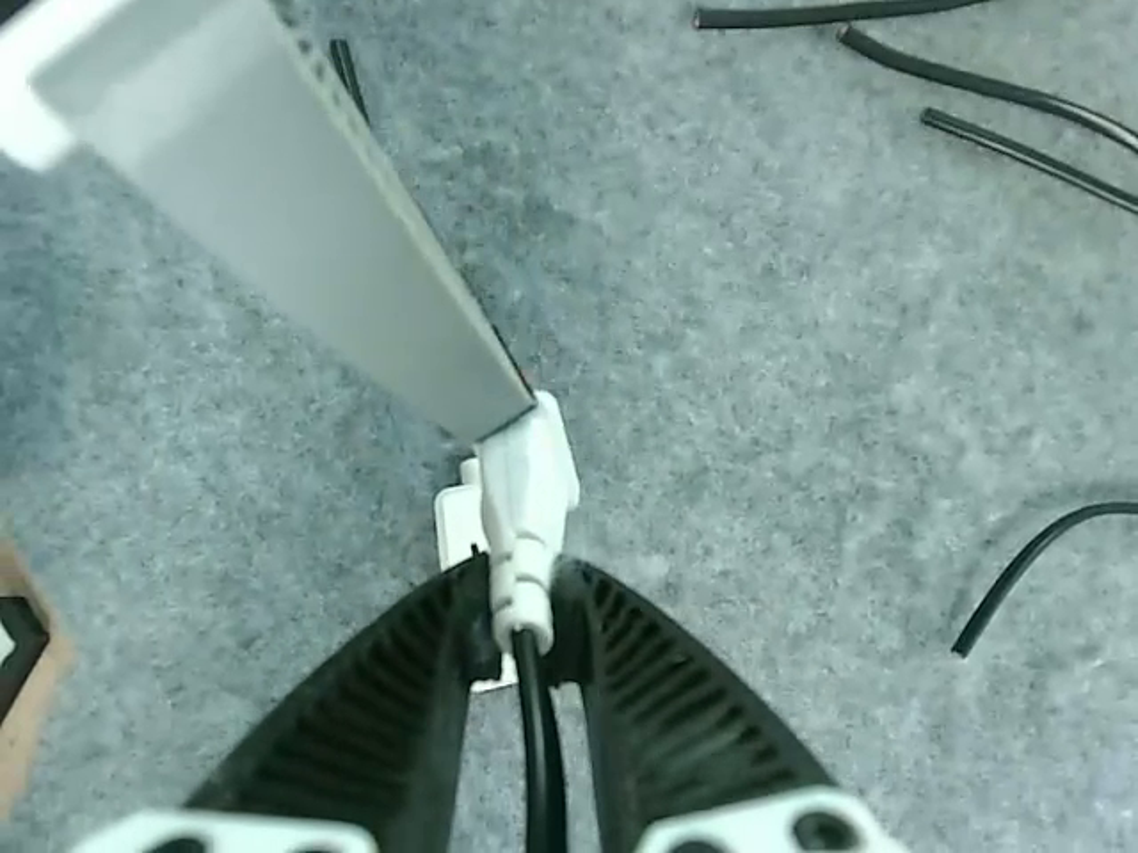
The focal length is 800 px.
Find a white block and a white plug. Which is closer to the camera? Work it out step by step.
White block: at (457, 523), depth ≈ 19.2 cm
White plug: at (528, 470), depth ≈ 12.8 cm
Depths: 12.8 < 19.2
Answer: white plug
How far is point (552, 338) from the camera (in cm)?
22.3
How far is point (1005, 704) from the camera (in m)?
0.215
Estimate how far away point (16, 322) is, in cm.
20.6
